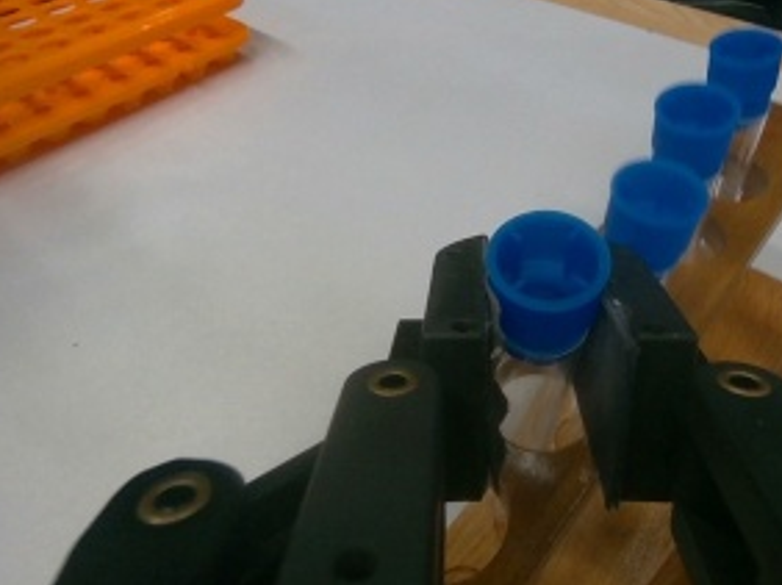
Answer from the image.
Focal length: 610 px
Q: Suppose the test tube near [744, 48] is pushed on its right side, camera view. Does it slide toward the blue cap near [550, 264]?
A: yes
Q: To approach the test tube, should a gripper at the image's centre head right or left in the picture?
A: right
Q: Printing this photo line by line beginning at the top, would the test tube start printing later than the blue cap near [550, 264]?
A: no
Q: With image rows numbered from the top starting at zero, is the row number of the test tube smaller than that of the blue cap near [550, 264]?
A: yes
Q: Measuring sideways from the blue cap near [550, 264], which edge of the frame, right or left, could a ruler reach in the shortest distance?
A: right
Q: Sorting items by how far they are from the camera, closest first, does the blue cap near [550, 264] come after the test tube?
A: no
